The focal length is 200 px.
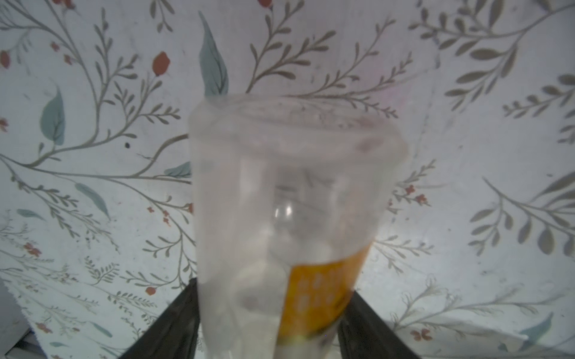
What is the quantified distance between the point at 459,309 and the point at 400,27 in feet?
0.451

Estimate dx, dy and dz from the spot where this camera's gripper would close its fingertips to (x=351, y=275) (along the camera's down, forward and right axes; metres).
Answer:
(0.000, 0.017, 0.045)

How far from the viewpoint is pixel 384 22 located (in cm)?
6.9

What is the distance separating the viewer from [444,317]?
11.5 centimetres

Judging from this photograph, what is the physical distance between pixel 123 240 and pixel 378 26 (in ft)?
0.583

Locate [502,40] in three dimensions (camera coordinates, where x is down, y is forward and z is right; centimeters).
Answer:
(-4.2, 6.6, 7.6)

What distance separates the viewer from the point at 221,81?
3.38 inches

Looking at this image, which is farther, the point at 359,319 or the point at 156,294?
the point at 156,294

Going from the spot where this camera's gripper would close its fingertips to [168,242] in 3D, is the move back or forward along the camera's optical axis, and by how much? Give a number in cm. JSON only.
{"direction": "forward", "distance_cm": 3.6}

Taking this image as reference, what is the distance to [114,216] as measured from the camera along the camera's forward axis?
0.130m

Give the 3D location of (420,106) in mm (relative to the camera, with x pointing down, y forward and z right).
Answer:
(-26, 77, 58)

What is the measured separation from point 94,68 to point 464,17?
14.7cm

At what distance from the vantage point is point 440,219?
0.093 m

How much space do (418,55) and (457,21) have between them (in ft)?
0.041

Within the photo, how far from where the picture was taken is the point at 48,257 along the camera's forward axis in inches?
6.36

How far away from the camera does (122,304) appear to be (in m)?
0.170

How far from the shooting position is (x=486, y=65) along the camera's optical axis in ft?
0.225

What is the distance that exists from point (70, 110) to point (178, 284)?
4.69 inches

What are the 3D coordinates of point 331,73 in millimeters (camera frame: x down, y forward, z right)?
(-38, 78, 23)

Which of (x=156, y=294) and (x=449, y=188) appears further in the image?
(x=156, y=294)

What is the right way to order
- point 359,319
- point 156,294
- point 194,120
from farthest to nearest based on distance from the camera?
1. point 156,294
2. point 194,120
3. point 359,319

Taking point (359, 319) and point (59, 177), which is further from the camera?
point (59, 177)

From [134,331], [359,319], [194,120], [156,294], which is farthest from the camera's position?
[134,331]

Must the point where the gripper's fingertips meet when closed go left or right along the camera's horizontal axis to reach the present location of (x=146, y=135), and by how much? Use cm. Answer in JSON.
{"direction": "left", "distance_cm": 6.2}

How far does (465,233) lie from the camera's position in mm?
93

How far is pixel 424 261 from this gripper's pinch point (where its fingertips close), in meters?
0.081

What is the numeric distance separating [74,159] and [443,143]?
187mm
